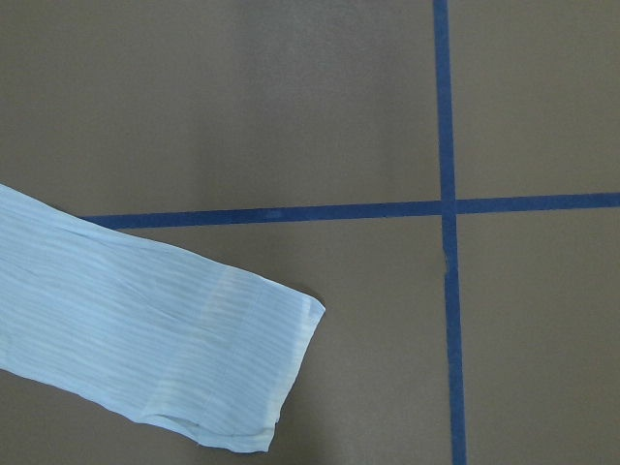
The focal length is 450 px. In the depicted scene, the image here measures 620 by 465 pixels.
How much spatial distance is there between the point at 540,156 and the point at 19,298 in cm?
37.7

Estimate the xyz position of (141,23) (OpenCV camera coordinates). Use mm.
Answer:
(-119, -146, 315)

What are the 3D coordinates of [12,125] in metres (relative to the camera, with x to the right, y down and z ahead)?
(-0.213, -0.075, 0.318)

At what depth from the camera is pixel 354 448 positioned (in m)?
0.314

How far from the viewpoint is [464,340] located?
311 millimetres

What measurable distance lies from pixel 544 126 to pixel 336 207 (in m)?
0.153

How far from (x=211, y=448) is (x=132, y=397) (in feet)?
0.218

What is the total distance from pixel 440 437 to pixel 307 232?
17.0cm

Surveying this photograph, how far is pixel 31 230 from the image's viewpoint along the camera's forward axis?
0.317 meters

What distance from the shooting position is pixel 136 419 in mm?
314

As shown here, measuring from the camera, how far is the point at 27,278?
0.317 meters

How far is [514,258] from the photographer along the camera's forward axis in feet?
1.014

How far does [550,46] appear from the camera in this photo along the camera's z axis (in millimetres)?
306

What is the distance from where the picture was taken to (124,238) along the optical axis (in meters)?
0.316

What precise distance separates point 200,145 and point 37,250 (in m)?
0.137

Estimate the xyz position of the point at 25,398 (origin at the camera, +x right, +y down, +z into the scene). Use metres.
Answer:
(-0.206, 0.121, 0.322)

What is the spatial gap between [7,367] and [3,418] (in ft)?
0.130

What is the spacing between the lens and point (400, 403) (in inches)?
12.31
